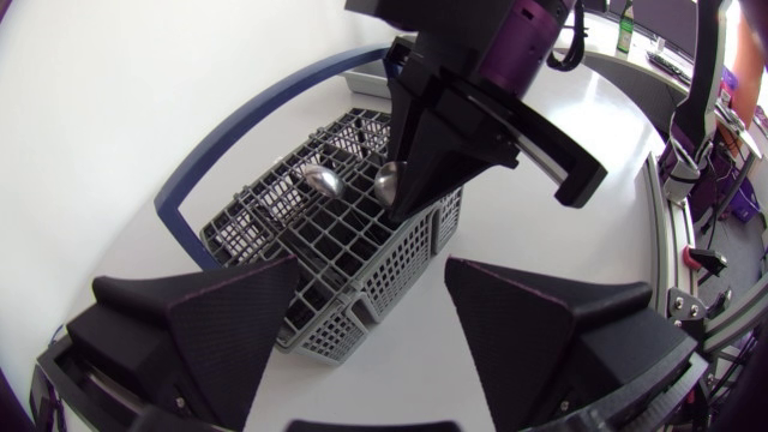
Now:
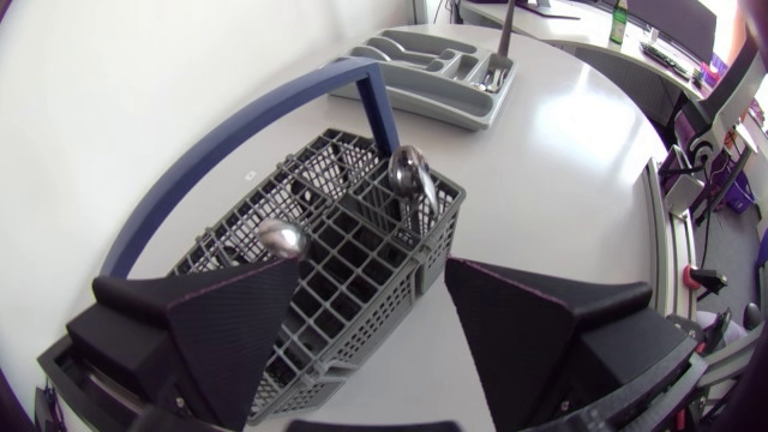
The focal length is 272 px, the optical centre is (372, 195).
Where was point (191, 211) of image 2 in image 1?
[217, 189]
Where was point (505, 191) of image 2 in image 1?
[516, 177]
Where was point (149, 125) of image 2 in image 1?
[177, 109]
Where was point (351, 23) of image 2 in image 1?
[371, 27]
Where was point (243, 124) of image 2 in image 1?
[311, 77]
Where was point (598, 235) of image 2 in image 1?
[601, 220]
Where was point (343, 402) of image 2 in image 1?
[362, 364]
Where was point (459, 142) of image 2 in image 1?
hidden
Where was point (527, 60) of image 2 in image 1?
hidden
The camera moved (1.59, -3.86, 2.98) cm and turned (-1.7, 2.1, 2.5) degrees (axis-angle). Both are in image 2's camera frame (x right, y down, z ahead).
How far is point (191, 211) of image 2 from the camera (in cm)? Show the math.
Same point in image 1: (217, 189)
Lens distortion: too large to triangulate
Depth by eye: about 39.4 cm
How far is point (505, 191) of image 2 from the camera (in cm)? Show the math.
Same point in image 1: (516, 177)
Lens distortion: too large to triangulate
Depth by eye: about 32.5 cm
